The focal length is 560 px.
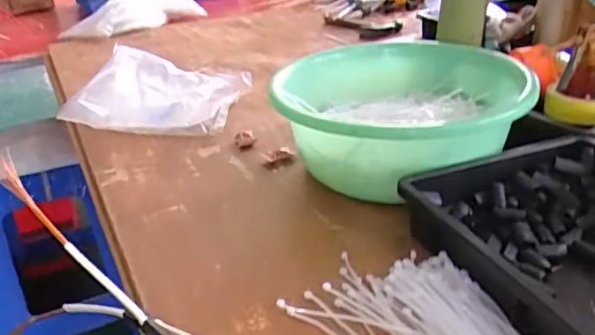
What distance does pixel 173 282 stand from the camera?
546 millimetres

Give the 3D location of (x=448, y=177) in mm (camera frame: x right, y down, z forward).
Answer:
(159, 11, 595)

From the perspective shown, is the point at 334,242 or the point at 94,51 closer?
the point at 334,242

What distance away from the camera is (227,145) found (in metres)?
0.82

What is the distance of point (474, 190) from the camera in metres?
0.60

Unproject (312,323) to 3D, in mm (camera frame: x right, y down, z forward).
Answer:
(13, 134, 481)

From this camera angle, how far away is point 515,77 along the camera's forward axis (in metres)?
0.76

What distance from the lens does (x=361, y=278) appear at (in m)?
0.53

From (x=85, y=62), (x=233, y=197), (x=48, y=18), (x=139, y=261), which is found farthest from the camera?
(x=48, y=18)

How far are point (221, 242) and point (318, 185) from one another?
0.16 metres

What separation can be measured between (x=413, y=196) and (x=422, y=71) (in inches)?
11.90

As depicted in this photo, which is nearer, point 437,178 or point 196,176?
point 437,178

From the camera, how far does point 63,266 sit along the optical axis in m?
1.61

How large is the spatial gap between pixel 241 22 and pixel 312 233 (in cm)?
94.6

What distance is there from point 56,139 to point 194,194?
0.72m

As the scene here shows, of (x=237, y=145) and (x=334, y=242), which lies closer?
(x=334, y=242)

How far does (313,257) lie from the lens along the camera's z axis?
561 mm

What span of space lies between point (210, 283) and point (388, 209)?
0.710ft

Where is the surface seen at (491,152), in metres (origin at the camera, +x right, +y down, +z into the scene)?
(0.210, -0.016, 0.611)

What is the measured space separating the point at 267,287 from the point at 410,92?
1.308ft

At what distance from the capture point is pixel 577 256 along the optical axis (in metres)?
0.54

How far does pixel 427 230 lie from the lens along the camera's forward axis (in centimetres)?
53.5

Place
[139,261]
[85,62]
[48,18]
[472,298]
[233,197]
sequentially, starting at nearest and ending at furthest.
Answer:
1. [472,298]
2. [139,261]
3. [233,197]
4. [85,62]
5. [48,18]
